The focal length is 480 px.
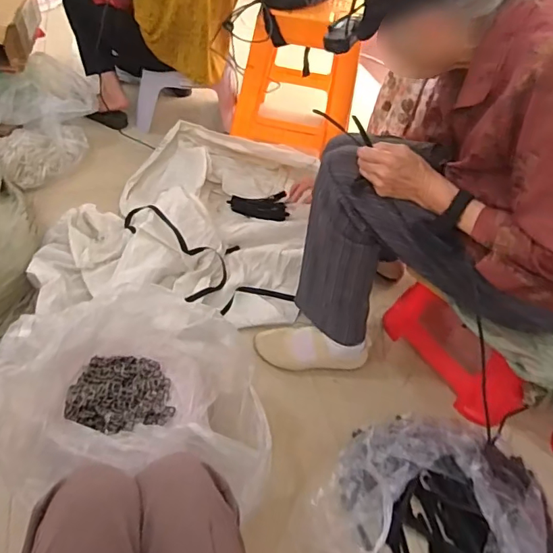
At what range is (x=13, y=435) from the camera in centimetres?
69.8

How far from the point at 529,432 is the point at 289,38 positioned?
1.094 meters

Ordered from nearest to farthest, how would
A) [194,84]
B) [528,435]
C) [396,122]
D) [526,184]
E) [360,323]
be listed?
[526,184]
[360,323]
[528,435]
[396,122]
[194,84]

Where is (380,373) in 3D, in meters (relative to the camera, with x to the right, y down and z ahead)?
(0.223, 0.202, 1.149)

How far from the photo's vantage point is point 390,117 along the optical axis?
1278 mm

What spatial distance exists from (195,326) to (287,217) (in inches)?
23.93

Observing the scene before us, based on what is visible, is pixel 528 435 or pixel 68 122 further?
pixel 68 122

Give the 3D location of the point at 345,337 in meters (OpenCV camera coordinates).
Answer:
(0.132, 0.112, 1.024)

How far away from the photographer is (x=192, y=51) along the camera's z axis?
4.347 feet

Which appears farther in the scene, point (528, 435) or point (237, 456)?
point (528, 435)

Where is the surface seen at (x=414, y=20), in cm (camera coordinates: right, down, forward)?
(21.0, -39.6, 70.7)

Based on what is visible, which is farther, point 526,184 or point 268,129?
point 268,129

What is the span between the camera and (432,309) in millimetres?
1150

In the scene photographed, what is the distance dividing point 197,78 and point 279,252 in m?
0.626

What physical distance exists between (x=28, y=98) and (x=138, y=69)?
38.1cm

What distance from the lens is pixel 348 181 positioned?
2.685 feet

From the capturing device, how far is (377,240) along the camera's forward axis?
89.2 cm

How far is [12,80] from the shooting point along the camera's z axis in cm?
139.2

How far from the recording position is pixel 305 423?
1072 millimetres

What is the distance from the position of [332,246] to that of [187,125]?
0.804 meters

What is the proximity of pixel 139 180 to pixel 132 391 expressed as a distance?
769 millimetres

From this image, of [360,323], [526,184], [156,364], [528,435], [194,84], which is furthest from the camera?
[194,84]

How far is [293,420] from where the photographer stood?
3.490 ft
